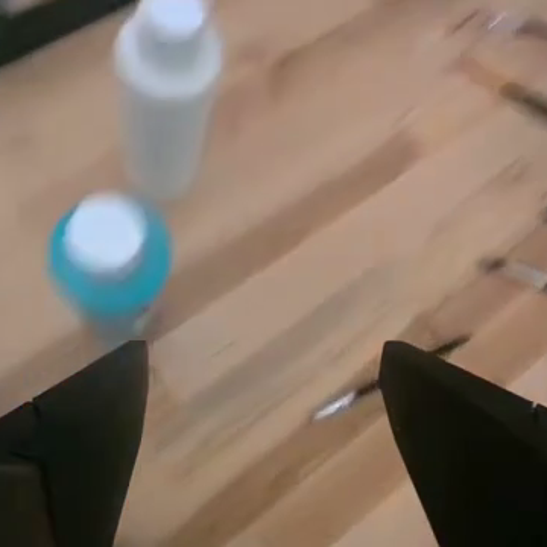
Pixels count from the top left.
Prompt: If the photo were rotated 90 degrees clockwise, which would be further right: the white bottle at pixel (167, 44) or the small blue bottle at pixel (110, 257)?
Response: the white bottle

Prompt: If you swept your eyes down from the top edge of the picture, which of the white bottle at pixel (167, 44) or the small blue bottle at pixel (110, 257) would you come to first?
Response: the white bottle

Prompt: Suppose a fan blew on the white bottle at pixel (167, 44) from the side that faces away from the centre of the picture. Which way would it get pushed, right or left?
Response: right

